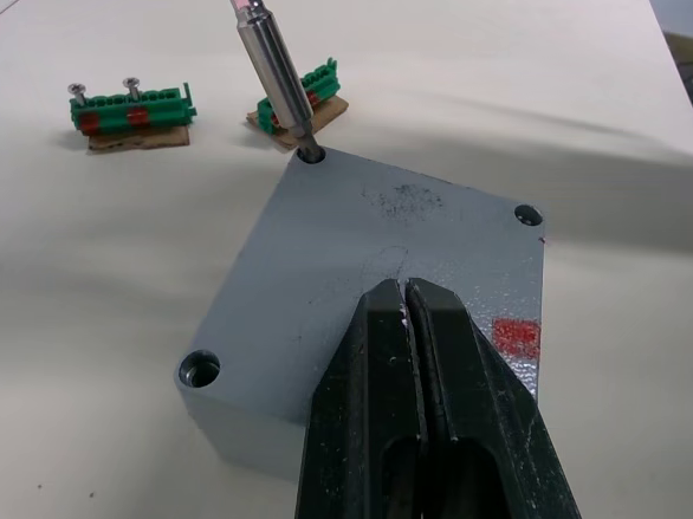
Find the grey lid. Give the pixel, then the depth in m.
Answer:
[382, 228], 0.116 m

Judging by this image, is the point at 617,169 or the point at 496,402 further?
the point at 617,169

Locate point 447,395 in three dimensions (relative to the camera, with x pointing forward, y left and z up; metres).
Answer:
(0.061, -0.013, -0.018)

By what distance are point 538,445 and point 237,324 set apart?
0.061m

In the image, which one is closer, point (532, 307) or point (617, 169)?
point (532, 307)

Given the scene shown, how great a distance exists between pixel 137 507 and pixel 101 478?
12mm

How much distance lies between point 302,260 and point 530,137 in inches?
6.38

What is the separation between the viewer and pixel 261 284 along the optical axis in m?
0.103

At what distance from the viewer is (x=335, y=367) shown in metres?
0.076

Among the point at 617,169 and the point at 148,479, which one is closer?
the point at 148,479

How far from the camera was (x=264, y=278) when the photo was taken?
0.104 metres

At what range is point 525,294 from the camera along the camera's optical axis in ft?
0.348

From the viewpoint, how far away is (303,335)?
95 mm

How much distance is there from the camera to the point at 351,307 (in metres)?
0.100

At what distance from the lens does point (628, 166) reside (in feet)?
0.713

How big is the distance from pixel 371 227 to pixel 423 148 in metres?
0.107

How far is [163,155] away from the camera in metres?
0.192

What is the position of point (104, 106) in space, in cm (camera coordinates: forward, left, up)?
(18.4, 9.5, 6.0)
